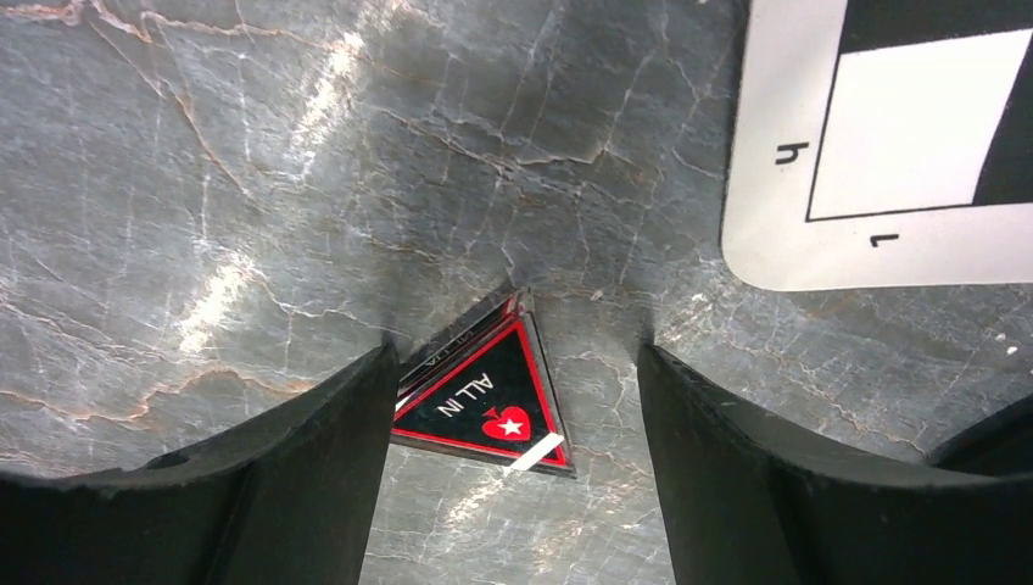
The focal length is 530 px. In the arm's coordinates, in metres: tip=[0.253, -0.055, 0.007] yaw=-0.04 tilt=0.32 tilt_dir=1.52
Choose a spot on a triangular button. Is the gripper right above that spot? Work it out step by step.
Triangular button: pixel (483, 413)
Where the gripper would land: (517, 360)
Offset right in the picture ≈ -0.009 m
Offset up in the picture ≈ -0.014 m
Picture right, in the arm's axes = (cos(yaw), sin(yaw)) = (cos(-0.04), sin(-0.04)) = (0.999, -0.040)
Picture up, in the arm's axes = (-sin(yaw), cos(yaw)) = (0.040, 0.999)
Move = offset right × picture right + offset up × picture up = -0.009 × (0.999, -0.040) + (-0.014) × (0.040, 0.999) = (-0.010, -0.014) m
Target = tip + move = (0.253, -0.055) + (-0.010, -0.014) = (0.243, -0.069) m
Distance to move = √((-0.010)² + (-0.014)²) = 0.017 m
Lined up (within 0.02 m)? 0.017 < 0.02, so yes
